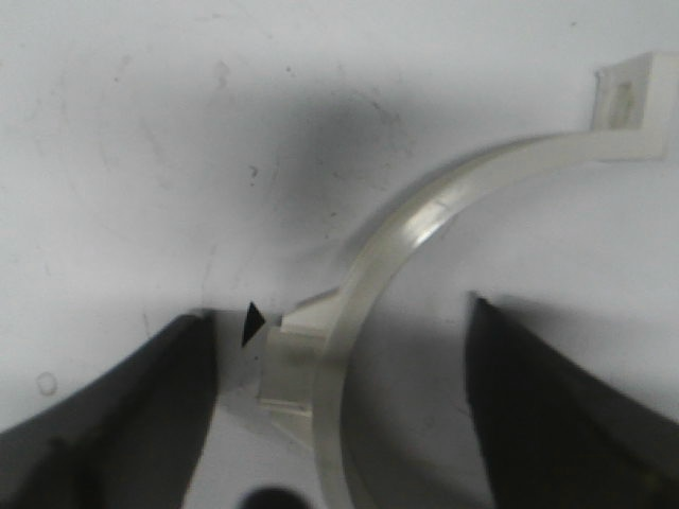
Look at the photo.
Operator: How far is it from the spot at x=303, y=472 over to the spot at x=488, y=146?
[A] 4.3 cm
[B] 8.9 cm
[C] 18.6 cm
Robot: [B] 8.9 cm
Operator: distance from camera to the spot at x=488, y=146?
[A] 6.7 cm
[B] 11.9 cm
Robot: [B] 11.9 cm
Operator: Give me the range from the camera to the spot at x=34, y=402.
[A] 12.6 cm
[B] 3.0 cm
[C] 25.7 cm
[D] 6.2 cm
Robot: [A] 12.6 cm
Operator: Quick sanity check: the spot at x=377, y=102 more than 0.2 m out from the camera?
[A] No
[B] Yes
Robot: [A] No
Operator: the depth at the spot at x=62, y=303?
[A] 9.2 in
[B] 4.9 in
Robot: [B] 4.9 in
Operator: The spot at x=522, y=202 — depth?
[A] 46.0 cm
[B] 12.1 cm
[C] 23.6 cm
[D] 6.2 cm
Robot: [B] 12.1 cm
